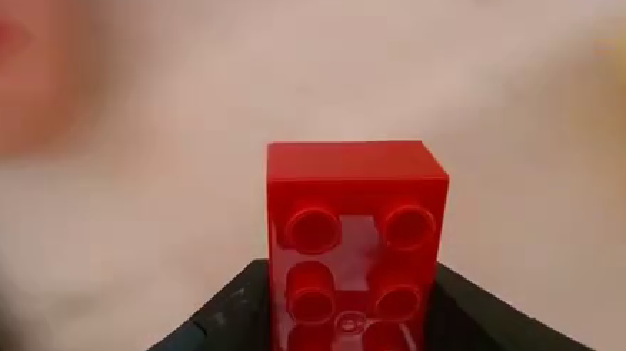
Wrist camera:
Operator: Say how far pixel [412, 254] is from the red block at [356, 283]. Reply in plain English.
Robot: ~0.012m
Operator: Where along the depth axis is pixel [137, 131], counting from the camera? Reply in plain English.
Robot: That's 0.244m.
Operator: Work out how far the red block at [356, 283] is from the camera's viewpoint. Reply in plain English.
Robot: It's 0.086m away.
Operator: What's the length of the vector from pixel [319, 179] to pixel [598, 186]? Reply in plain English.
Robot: Approximately 0.196m.
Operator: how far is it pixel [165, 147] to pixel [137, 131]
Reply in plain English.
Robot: It's about 0.017m.
